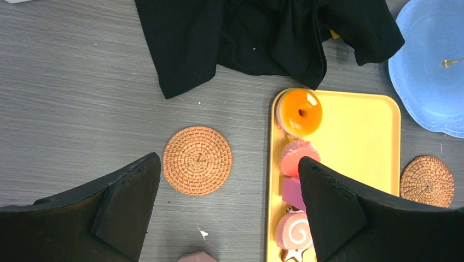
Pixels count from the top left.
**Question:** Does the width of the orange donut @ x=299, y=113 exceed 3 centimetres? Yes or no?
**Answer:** Yes.

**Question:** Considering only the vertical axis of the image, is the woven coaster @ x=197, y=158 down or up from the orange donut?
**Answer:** down

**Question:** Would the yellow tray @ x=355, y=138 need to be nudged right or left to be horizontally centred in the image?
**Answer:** left

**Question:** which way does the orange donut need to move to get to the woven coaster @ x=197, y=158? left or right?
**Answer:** left

